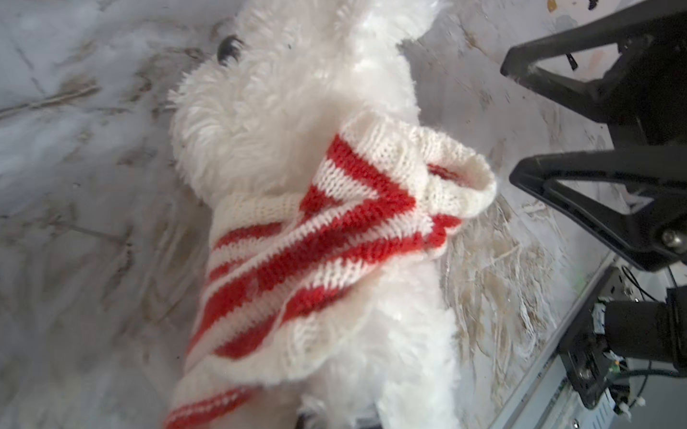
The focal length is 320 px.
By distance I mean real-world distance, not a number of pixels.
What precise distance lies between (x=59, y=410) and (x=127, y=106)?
0.15 metres

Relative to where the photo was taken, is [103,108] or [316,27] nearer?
[316,27]

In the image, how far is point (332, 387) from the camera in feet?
0.24

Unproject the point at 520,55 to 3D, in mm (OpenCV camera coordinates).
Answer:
(94, -79, 172)

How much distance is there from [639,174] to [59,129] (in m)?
0.26

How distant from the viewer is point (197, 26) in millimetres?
213

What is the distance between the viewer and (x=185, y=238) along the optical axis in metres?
0.19

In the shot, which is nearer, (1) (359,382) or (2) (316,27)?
(1) (359,382)

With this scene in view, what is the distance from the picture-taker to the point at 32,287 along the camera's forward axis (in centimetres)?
14.9

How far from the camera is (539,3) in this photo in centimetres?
53.2

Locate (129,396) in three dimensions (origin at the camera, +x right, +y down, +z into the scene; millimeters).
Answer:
(-107, 85, 162)

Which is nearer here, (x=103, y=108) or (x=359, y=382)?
(x=359, y=382)

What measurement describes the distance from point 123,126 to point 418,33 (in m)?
0.17

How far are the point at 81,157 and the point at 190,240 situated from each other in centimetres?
6.8

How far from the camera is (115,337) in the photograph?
163mm

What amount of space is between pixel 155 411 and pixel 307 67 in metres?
0.17

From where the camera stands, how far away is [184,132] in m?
0.13

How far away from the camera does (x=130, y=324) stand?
0.548 ft

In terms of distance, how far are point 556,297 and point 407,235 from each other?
38.9 centimetres

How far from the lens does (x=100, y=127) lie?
0.17 metres

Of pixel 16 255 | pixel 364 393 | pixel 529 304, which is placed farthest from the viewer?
pixel 529 304

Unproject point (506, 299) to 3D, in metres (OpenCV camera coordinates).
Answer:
(0.166, 0.081, 0.339)

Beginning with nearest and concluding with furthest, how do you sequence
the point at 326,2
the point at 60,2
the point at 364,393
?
the point at 364,393 → the point at 326,2 → the point at 60,2
